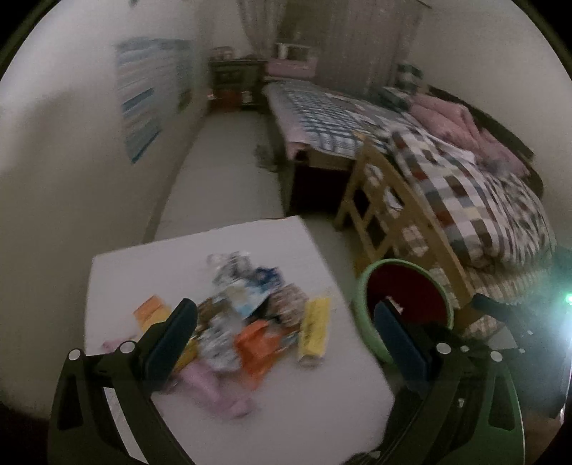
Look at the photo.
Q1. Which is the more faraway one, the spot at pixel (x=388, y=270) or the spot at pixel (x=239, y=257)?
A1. the spot at pixel (x=388, y=270)

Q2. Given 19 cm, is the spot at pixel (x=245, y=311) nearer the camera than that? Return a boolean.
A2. false

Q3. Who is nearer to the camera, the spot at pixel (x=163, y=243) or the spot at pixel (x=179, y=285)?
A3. the spot at pixel (x=179, y=285)

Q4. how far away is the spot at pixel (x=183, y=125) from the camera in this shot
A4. 139.6 cm

